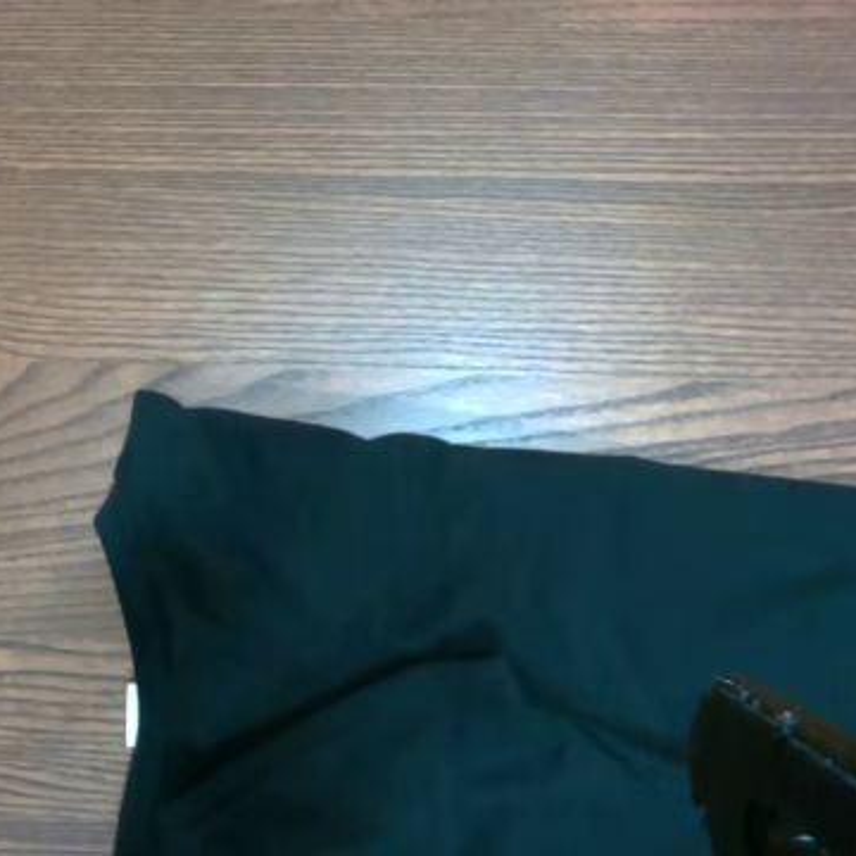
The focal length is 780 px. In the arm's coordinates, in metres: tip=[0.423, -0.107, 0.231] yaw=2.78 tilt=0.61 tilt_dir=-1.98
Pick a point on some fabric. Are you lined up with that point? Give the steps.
Fabric: at (438, 621)
Going straight down, the gripper lands at: (310, 595)
Gap right in the picture ≈ 0.054 m
Gap up in the picture ≈ -0.010 m
Picture right, in the arm's axes = (cos(yaw), sin(yaw)) = (cos(2.78), sin(2.78)) = (-0.935, 0.354)
Picture up, in the arm's axes = (-sin(yaw), cos(yaw)) = (-0.354, -0.935)
Move = gap right × picture right + gap up × picture up = 0.054 × (-0.935, 0.354) + (-0.010) × (-0.354, -0.935) = (-0.047, 0.028) m
Target = tip + move = (0.423, -0.107) + (-0.047, 0.028) = (0.376, -0.079) m
Distance to move = √((-0.047)² + 0.028²) = 0.055 m
Lined up (within 0.02 m)? 0.055 ≥ 0.02, so no
